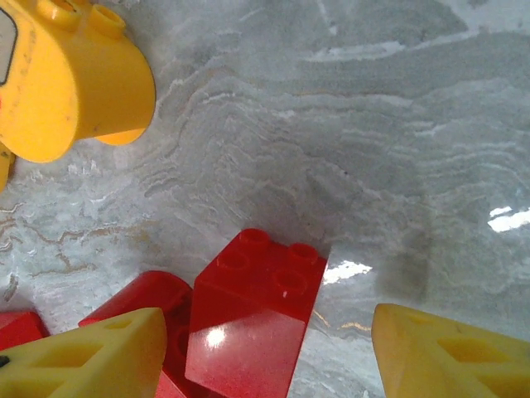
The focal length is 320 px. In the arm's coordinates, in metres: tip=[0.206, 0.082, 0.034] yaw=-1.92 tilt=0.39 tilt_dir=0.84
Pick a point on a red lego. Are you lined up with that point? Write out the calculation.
Red lego: at (257, 307)
Spot straight below the gripper: (269, 321)
Error right in the image ≈ 0.000 m
Error up in the image ≈ 0.011 m
Image right, in the arm's axes = (cos(yaw), sin(yaw)) = (cos(-1.92), sin(-1.92)) = (-0.342, -0.940)
Image up, in the arm's axes = (-sin(yaw), cos(yaw)) = (0.940, -0.342)
Move = error right × image right + error up × image up = 0.000 × (-0.342, -0.940) + 0.011 × (0.940, -0.342) = (0.010, -0.004) m
Target = tip + move = (0.206, 0.082) + (0.010, -0.004) = (0.216, 0.078) m
Length of the move = √(0.010² + (-0.004)²) = 0.011 m
Lined up (within 0.02 m)? 0.011 < 0.02, so yes
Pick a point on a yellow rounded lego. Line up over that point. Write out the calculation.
Yellow rounded lego: at (74, 82)
Spot straight below the gripper: (269, 321)
Error right in the image ≈ -0.045 m
Error up in the image ≈ 0.066 m
Image right, in the arm's axes = (cos(yaw), sin(yaw)) = (cos(-1.92), sin(-1.92)) = (-0.342, -0.940)
Image up, in the arm's axes = (-sin(yaw), cos(yaw)) = (0.940, -0.342)
Move = error right × image right + error up × image up = -0.045 × (-0.342, -0.940) + 0.066 × (0.940, -0.342) = (0.077, 0.020) m
Target = tip + move = (0.206, 0.082) + (0.077, 0.020) = (0.283, 0.102) m
Length of the move = √(0.077² + 0.020²) = 0.080 m
Lined up before moving (within 0.02 m)? 0.080 ≥ 0.02, so no
